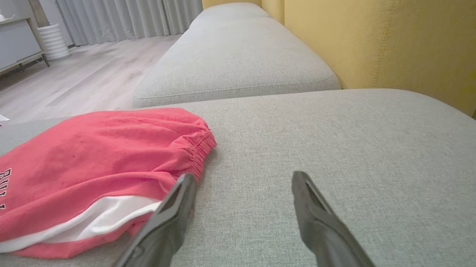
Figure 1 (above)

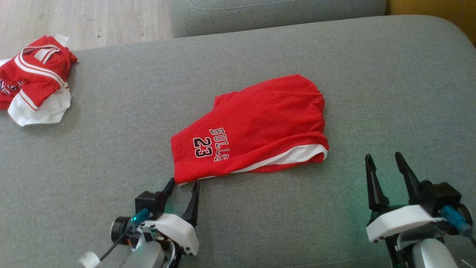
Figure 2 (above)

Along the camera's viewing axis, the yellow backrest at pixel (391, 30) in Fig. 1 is 490 millimetres out.
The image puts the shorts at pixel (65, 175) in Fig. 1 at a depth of 214 millimetres.
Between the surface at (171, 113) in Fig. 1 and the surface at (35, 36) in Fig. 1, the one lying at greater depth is the surface at (35, 36) in Fig. 1.
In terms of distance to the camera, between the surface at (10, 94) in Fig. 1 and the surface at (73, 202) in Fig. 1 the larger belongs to the surface at (10, 94) in Fig. 1.
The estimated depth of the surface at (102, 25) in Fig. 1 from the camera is 3526 millimetres.
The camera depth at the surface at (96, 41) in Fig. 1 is 3624 millimetres.
